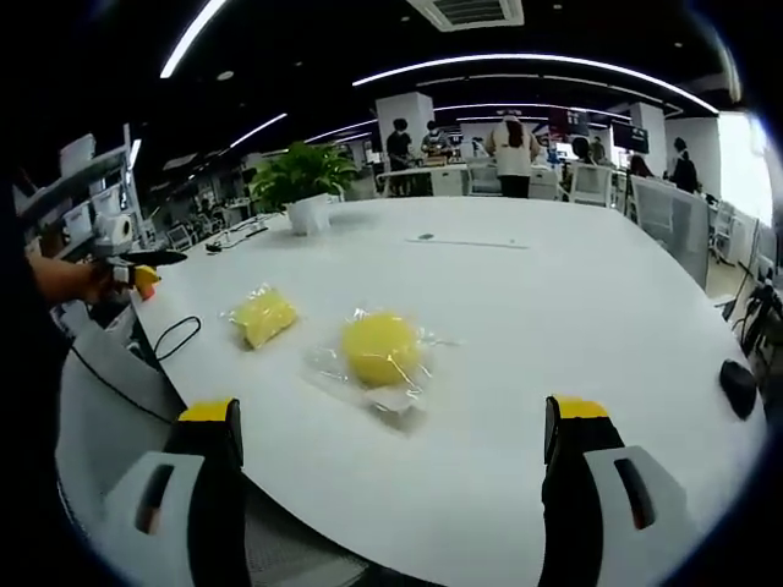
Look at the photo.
Input: How wide is the round yellow silicone block @ (x=379, y=343) from the gripper's point of view?
Output: Approximately 72 millimetres.
Input: depth from camera for the white pot @ (x=308, y=214)
Output: It's roughly 808 millimetres from the lens.
Input: Where along the depth axis is the potted green plant @ (x=295, y=182), counting from the camera?
Output: Roughly 739 millimetres.
